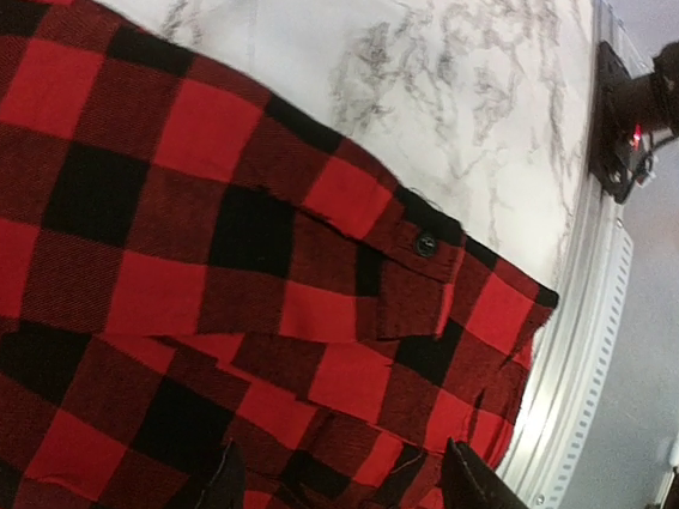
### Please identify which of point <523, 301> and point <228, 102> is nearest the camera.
point <228, 102>

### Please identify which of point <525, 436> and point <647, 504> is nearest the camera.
point <525, 436>

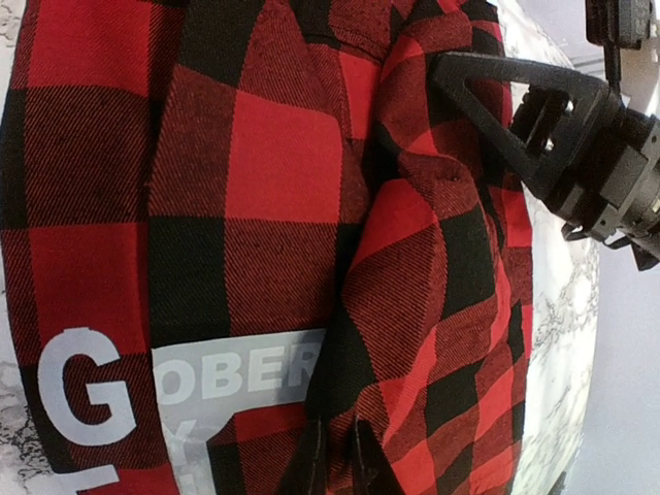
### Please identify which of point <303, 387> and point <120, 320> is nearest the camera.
point <120, 320>

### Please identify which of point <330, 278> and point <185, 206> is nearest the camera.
point <185, 206>

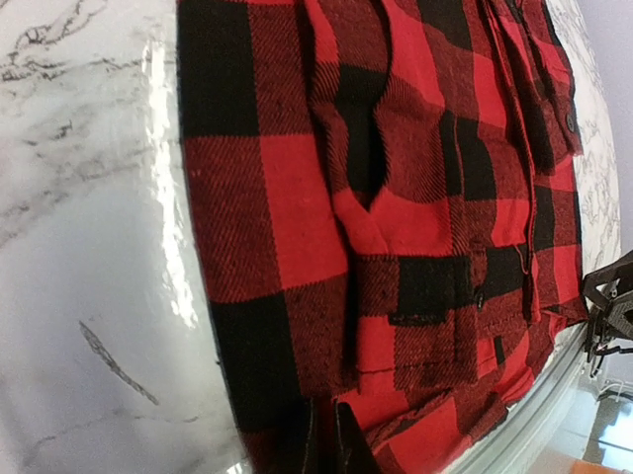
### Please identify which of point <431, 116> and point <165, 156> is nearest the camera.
point <165, 156>

